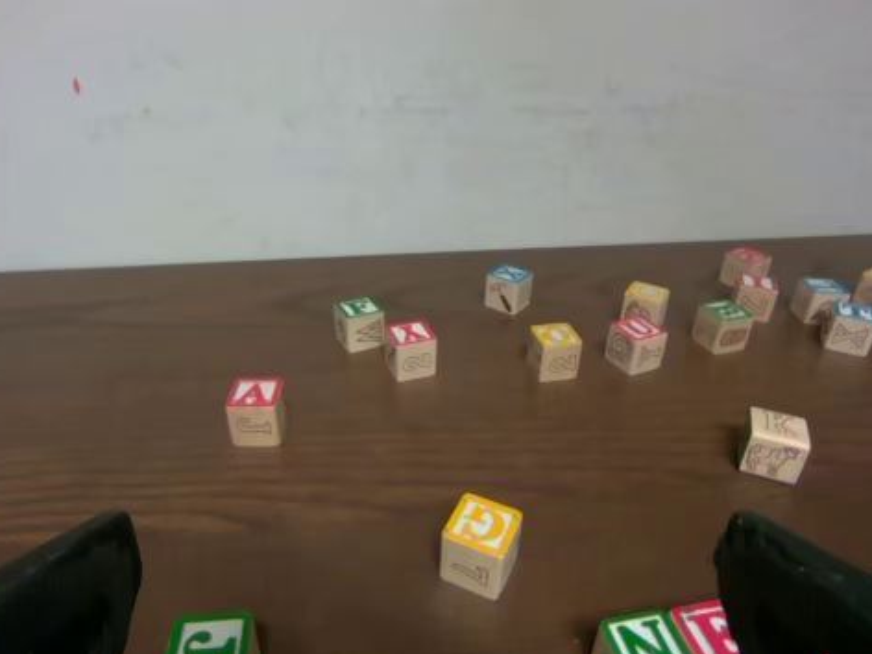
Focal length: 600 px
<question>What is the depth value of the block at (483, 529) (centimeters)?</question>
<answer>27.6 centimeters</answer>
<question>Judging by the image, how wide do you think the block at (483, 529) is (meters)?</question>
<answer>0.034 meters</answer>
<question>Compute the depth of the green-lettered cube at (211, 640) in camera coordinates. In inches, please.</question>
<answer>8.9 inches</answer>
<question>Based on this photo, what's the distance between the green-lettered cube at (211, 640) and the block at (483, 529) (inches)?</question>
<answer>4.8 inches</answer>
